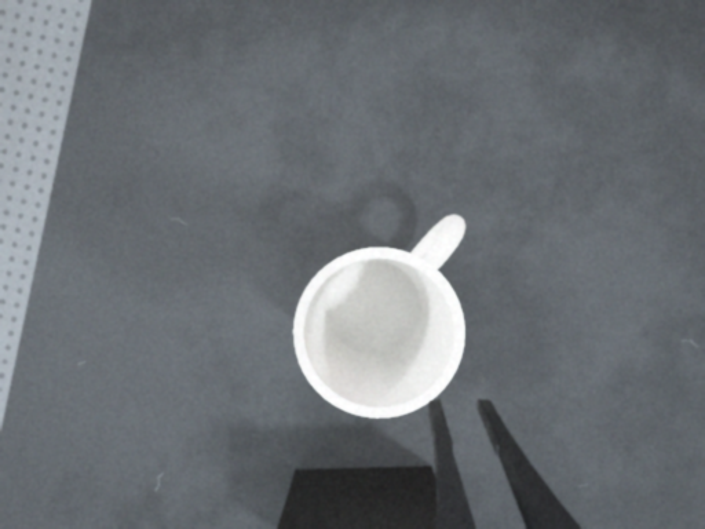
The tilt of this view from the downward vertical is 2 degrees.
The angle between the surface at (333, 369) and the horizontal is 88 degrees.
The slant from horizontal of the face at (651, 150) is 0 degrees.
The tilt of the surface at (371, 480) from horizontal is 90 degrees.
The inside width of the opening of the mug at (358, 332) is 3 inches.
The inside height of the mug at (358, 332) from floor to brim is 3 inches.
